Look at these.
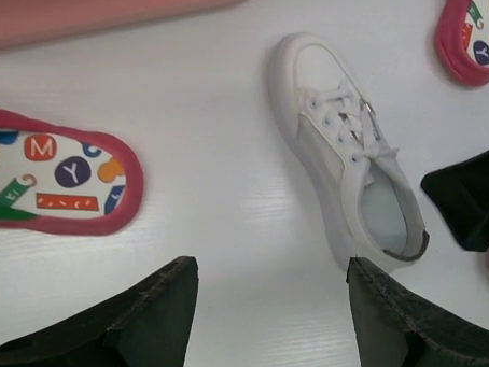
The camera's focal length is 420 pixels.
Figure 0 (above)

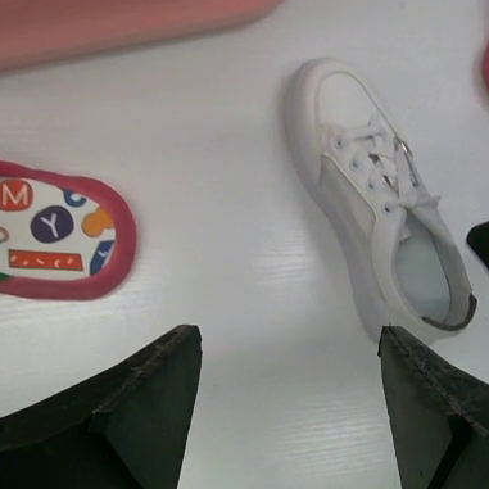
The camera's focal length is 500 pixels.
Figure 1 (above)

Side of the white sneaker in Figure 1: right.
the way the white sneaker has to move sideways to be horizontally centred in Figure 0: left.
